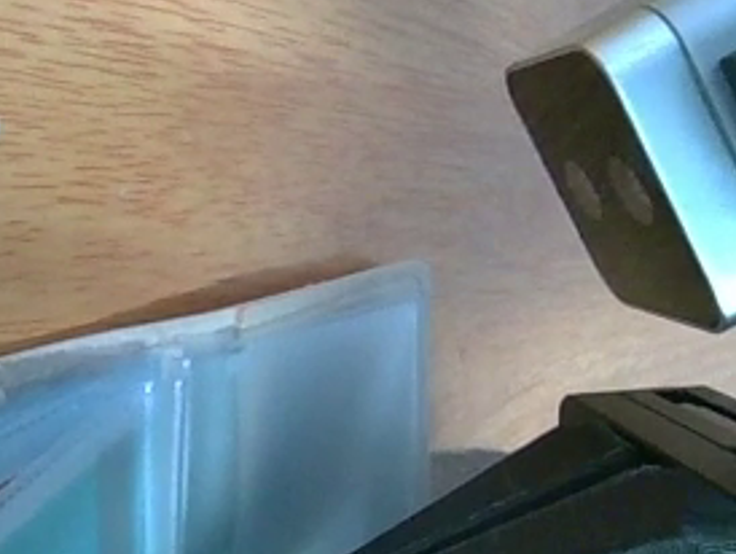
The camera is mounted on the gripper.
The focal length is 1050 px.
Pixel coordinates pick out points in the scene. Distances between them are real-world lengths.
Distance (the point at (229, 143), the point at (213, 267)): 1.8 centimeters
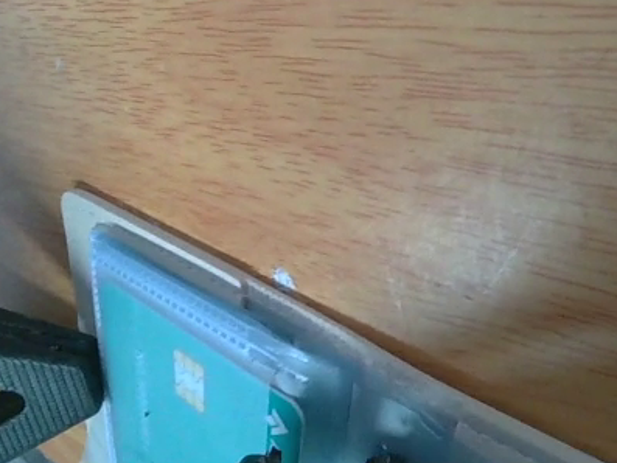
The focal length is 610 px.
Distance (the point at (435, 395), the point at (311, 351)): 2.2 centimeters
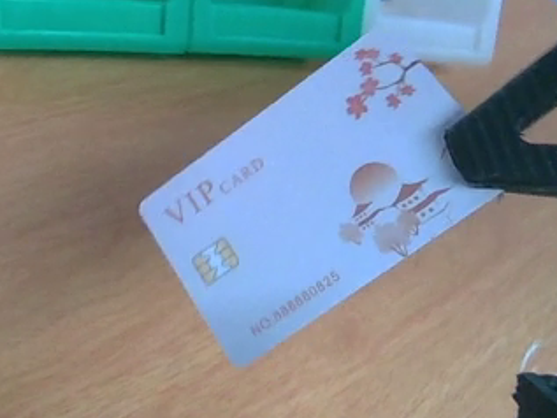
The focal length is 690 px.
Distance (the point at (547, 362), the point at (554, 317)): 3.4 centimeters
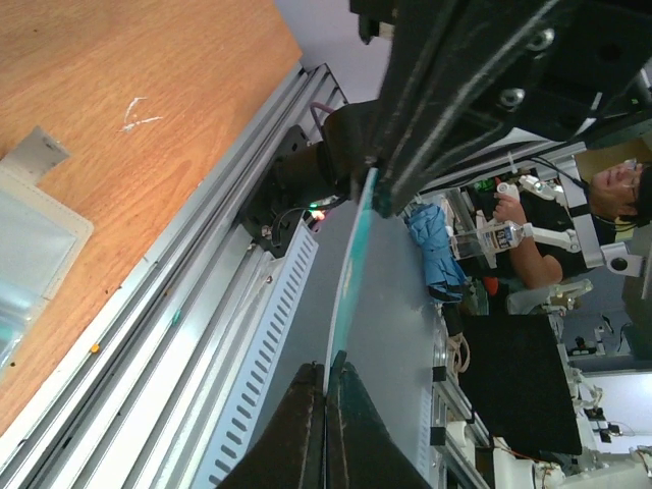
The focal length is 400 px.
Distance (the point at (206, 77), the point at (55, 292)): 27.1 centimeters
